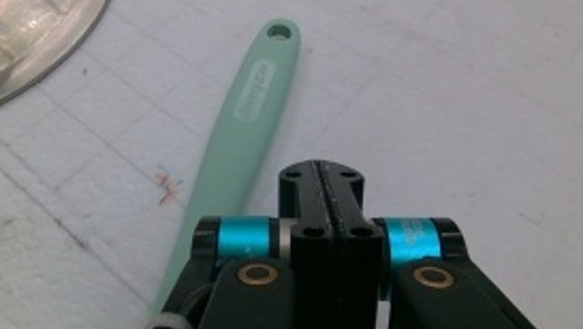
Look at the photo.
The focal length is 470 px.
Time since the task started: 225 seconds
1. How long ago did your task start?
The task started 225 seconds ago.
2. Guess how far the spot at <112, 310> is from the lens.
11.2 cm from the camera.
3. Does the camera see the spot at <475, 95> from a shorter distance than the spot at <248, 184>?
No.
4. Less than 6 cm from the camera: is that where the handle seen at <250, 124> is?
No.
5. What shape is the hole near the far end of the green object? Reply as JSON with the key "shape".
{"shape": "round"}
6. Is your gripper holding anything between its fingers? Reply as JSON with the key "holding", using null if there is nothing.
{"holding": null}
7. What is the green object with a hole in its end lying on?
A pale surface with faint lines
